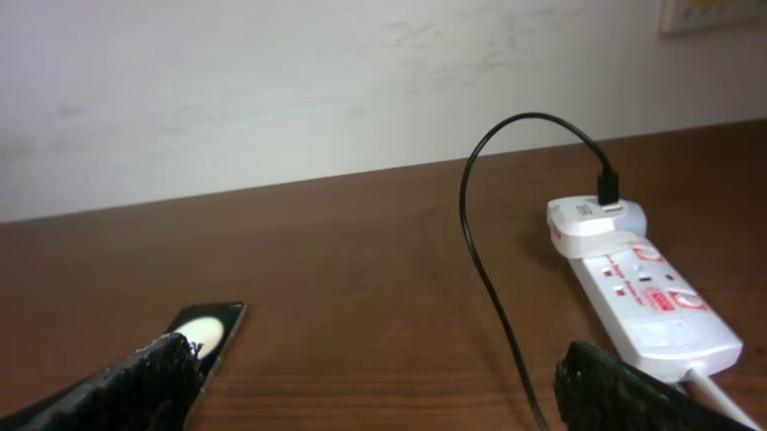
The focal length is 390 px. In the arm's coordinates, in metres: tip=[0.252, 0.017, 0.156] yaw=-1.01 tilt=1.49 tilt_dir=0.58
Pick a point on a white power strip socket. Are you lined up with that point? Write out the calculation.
White power strip socket: at (672, 337)
Going straight down, the gripper lands: below the image
Gap right in the image ≈ 0.164 m
Gap up in the image ≈ 0.114 m
Image right, in the arm's axes = (cos(yaw), sin(yaw)) = (cos(-1.01), sin(-1.01)) = (0.532, -0.847)
Image up, in the arm's axes = (-sin(yaw), cos(yaw)) = (0.847, 0.532)
Move = gap right · image right + gap up · image up = 0.164 · (0.532, -0.847) + 0.114 · (0.847, 0.532) = (0.184, -0.078) m
New position = tip + move = (0.252, 0.017) + (0.184, -0.078) = (0.436, -0.061) m
Distance to move = √(0.184² + (-0.078)²) = 0.200 m
Lined up (within 0.02 m)? 0.200 ≥ 0.02, so no
